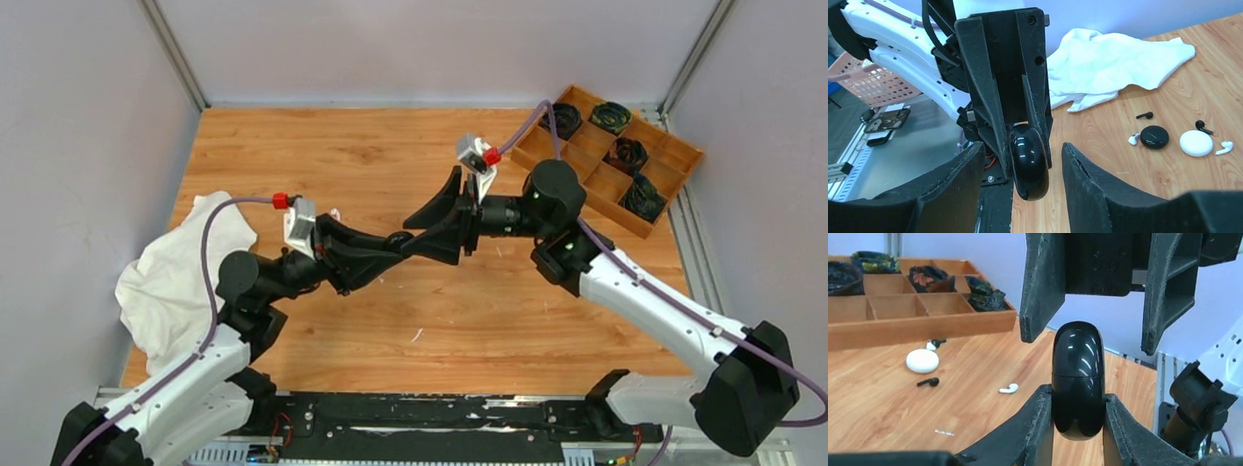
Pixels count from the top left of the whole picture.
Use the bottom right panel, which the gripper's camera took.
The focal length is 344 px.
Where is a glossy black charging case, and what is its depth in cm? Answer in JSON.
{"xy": [1078, 371], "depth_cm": 12.2}
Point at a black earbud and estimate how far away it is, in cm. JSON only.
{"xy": [927, 381], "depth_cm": 52.9}
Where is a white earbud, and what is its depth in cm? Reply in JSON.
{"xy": [1008, 389], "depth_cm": 57.7}
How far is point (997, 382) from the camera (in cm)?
58.6
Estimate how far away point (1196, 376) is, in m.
0.510
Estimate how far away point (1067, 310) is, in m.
0.860
